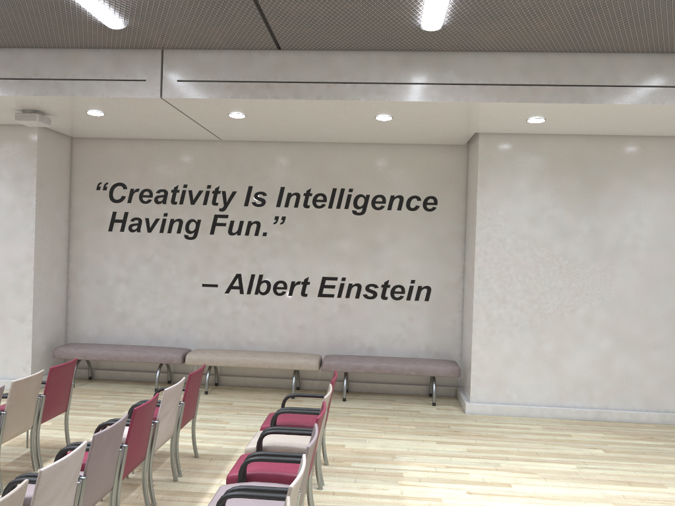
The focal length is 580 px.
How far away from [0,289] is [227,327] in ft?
9.92

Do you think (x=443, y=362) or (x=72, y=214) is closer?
(x=443, y=362)

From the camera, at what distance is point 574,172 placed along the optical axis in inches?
284

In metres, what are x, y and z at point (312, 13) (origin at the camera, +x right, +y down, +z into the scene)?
(-0.21, -2.04, 4.97)

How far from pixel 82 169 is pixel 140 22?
3.88 meters

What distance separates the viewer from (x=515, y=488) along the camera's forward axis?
16.4 ft

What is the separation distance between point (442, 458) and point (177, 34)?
189 inches

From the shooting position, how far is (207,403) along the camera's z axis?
738 centimetres

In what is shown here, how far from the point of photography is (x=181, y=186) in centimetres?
844

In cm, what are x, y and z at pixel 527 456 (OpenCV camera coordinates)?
(189, 202, 580)

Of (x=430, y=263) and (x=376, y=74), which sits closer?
(x=376, y=74)

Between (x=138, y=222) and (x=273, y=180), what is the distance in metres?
2.06

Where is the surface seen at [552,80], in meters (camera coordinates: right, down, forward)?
(2.11, -1.70, 5.73)

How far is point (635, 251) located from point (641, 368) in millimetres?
1442

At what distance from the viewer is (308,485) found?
4310 mm

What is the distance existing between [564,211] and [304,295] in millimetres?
3638

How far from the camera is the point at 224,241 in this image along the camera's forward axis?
8.40m

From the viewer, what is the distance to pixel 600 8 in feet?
15.4

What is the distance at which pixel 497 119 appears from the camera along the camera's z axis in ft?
21.3

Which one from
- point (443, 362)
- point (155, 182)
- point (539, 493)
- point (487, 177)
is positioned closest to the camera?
point (539, 493)

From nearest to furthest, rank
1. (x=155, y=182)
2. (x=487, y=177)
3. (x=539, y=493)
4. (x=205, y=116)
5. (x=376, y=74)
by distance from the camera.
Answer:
(x=539, y=493)
(x=376, y=74)
(x=205, y=116)
(x=487, y=177)
(x=155, y=182)

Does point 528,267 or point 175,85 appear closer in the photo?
point 175,85

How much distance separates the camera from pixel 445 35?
5.37 m
